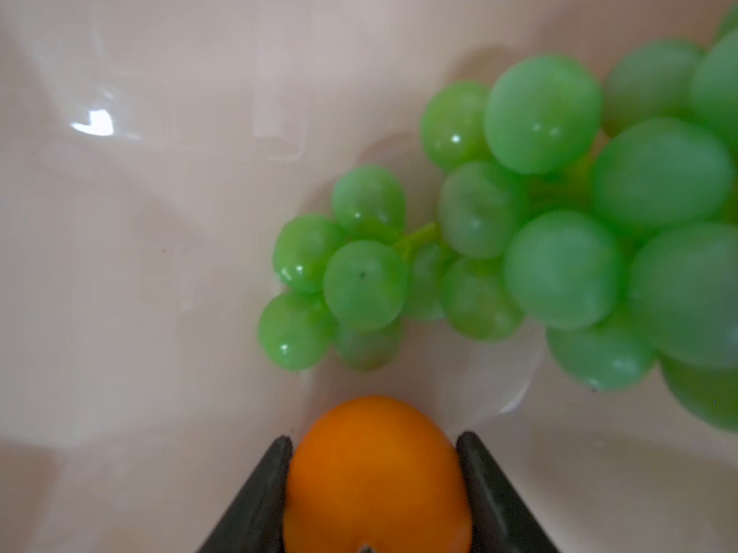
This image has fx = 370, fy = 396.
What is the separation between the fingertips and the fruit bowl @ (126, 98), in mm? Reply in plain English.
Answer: Straight-line range from the fingertips to the fruit bowl: 99 millimeters.
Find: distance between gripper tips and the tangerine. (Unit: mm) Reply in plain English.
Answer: Measured at the fingertips, my distance to the tangerine is 24 millimeters.
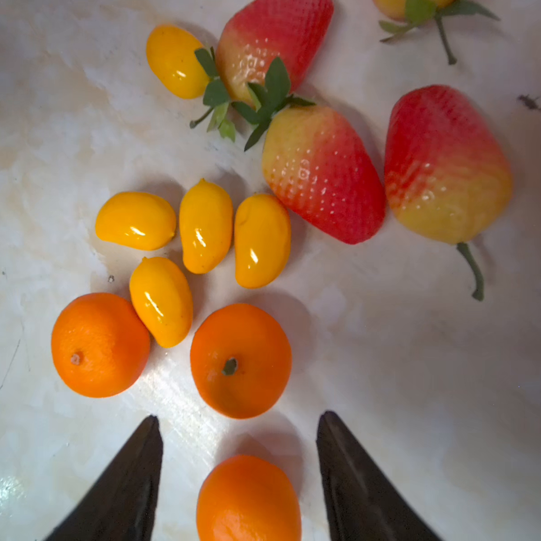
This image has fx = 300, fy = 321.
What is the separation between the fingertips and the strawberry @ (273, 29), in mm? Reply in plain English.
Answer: Straight-line range from the fingertips to the strawberry @ (273, 29): 143 millimeters.
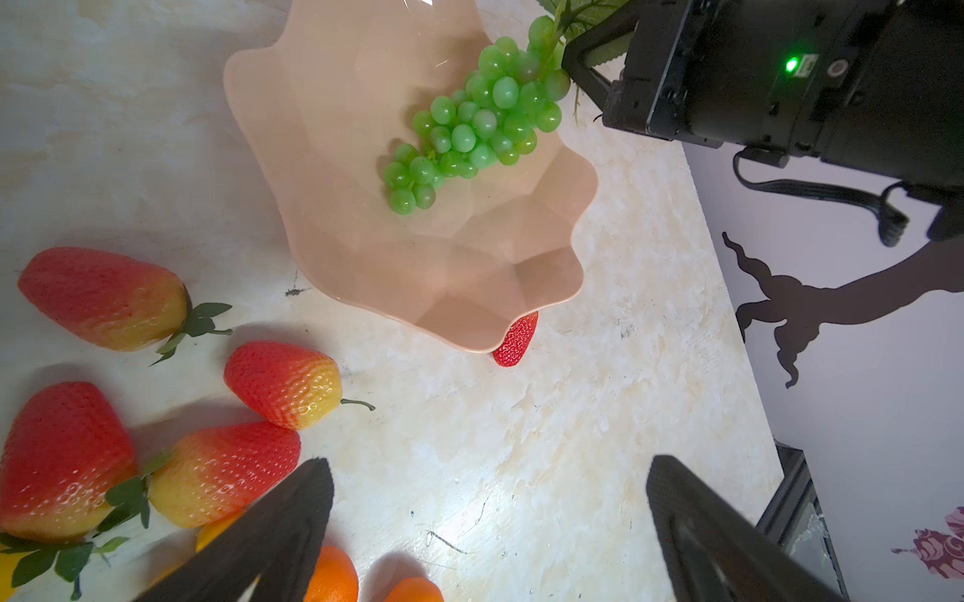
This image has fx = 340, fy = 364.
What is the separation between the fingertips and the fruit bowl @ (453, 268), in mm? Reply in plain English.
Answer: Straight-line range from the fingertips to the fruit bowl: 179 millimeters.
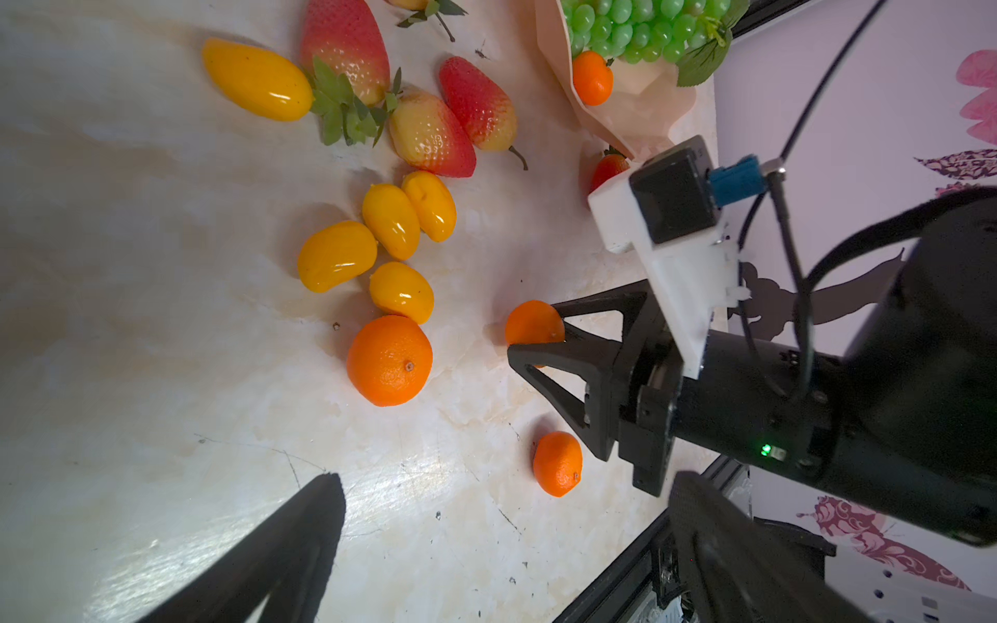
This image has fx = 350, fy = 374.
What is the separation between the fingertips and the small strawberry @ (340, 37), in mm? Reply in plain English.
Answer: Straight-line range from the fingertips to the small strawberry @ (340, 37): 186 millimeters.
